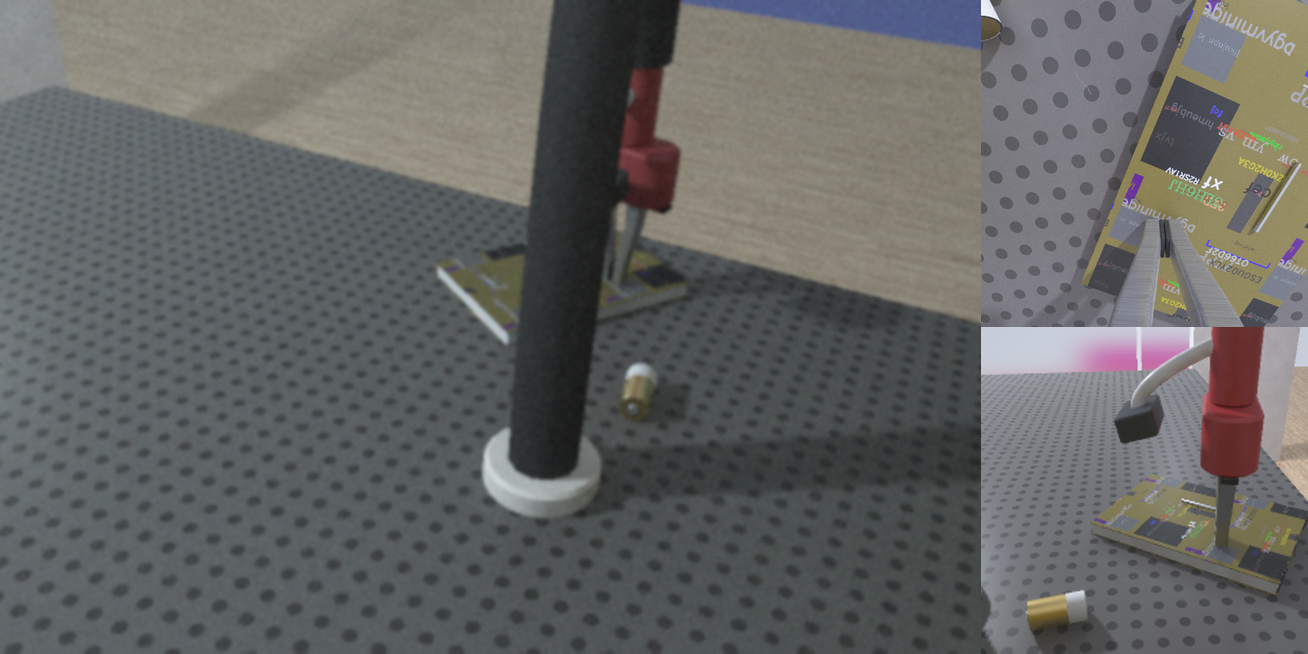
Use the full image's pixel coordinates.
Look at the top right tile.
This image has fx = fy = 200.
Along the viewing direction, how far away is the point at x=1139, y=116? 5.5 inches.
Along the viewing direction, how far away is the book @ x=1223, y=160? 5.1 inches.
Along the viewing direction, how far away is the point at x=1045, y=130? 5.6 inches.
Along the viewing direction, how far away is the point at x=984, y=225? 6.5 inches.
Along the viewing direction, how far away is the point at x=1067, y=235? 6.5 inches.
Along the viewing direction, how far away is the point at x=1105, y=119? 5.5 inches.
